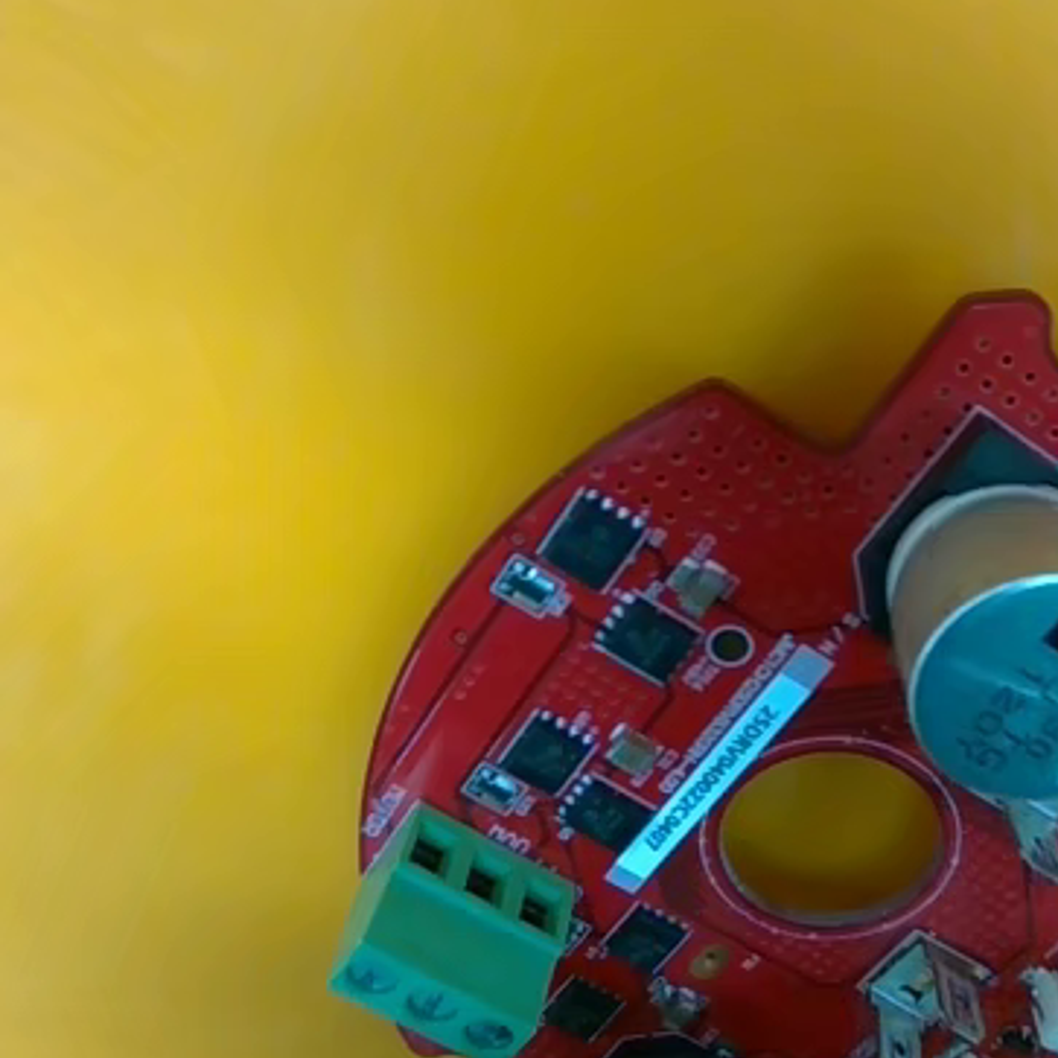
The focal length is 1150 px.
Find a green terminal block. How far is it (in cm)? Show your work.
Position in the image: (453, 928)
Endpoints: (360, 892), (545, 984)
Apparent span = sqrt((545 - 360)^2 + (984 - 892)^2) = 207 px
Actual span ≈ 1.6 cm
Depth = focal length * actual span / apparent span = 1150 * 1.6 / 207 = 8.9 cm
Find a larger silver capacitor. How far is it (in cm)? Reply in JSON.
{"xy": [1021, 654], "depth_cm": 6.5}
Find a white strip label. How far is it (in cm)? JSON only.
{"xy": [721, 767], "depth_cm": 9.3}
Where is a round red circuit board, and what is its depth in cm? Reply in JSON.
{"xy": [660, 654], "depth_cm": 8.7}
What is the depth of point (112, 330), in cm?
7.7
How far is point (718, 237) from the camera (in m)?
0.077
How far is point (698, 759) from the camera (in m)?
0.092
